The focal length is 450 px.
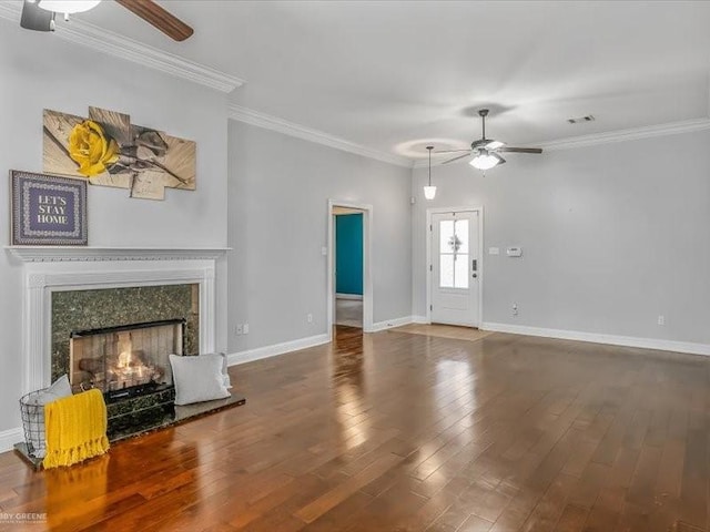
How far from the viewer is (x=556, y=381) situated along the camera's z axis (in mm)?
4664

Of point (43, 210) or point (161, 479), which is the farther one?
point (43, 210)

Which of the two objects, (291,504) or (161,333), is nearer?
(291,504)

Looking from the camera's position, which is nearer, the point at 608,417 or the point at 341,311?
the point at 608,417

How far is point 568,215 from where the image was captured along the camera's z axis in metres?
6.82

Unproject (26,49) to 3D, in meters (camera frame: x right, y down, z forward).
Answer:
(-2.31, -1.52, 3.17)

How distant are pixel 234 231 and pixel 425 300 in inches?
166

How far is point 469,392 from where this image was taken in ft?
14.1

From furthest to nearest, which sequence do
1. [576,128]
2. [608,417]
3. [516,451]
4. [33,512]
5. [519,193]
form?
[519,193]
[576,128]
[608,417]
[516,451]
[33,512]

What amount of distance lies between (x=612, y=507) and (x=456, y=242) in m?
5.88

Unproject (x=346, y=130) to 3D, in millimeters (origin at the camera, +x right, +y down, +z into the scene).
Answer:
(-115, -1872, 6230)

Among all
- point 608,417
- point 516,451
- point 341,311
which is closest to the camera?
point 516,451

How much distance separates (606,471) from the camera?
9.07ft

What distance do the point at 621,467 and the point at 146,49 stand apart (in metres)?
4.63

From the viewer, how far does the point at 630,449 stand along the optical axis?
308cm

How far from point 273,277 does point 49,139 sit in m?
2.99

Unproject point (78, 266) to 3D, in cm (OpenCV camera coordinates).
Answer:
(-210, 0, 343)

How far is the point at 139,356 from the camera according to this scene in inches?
154

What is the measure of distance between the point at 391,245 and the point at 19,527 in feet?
21.0

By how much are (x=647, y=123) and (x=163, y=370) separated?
648 centimetres

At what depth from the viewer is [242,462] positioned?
289 centimetres

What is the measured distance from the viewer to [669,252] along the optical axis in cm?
604

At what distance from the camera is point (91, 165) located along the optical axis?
11.4 feet
